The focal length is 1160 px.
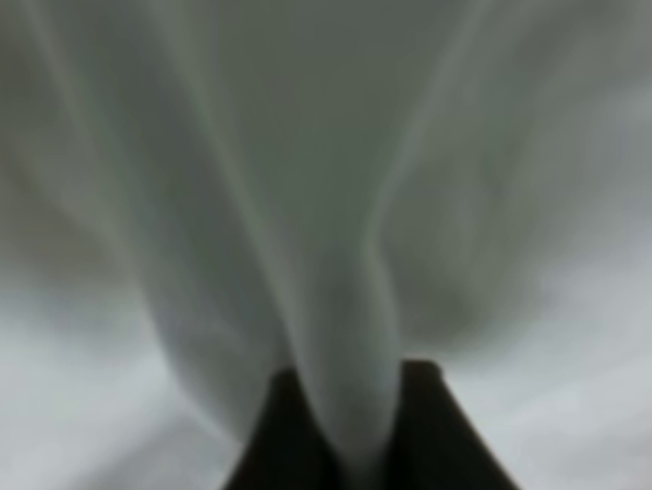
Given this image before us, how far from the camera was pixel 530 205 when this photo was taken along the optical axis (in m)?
0.136

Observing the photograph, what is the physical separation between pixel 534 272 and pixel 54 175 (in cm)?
5.7

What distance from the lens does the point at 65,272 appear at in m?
0.131

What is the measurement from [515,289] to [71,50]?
0.059 metres

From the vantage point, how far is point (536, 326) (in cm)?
14.4

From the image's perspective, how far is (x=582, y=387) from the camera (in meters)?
0.151

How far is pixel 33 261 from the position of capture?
0.425ft

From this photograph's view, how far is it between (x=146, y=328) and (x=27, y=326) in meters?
0.013

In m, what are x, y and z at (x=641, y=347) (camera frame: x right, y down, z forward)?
(0.039, 0.013, 0.148)

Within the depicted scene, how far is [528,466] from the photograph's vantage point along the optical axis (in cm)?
15.7

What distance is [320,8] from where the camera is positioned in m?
0.119

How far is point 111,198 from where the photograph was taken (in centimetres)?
12.6

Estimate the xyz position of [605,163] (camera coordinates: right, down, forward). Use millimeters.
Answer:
(32, -9, 135)

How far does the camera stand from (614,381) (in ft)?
0.495

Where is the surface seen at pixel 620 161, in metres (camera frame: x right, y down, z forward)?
(0.034, -0.010, 0.135)

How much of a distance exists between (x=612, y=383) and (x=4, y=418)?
0.247 ft
